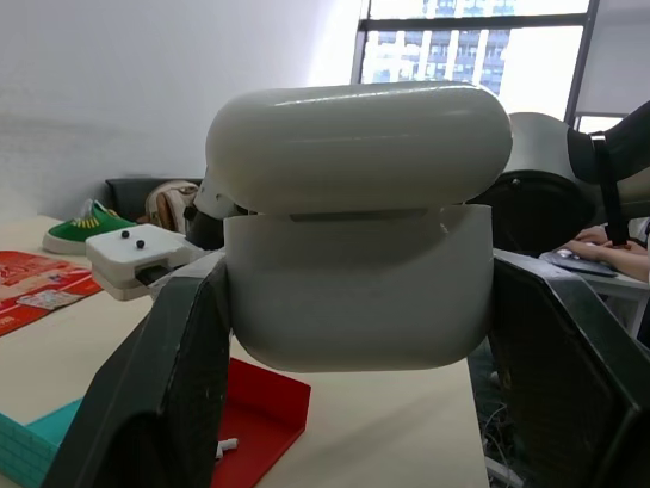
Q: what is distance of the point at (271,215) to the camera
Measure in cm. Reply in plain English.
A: Its depth is about 8 centimetres.
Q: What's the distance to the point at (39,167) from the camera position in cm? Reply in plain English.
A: Close to 90 centimetres.
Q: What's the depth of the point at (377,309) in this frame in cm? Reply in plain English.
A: Approximately 9 centimetres.
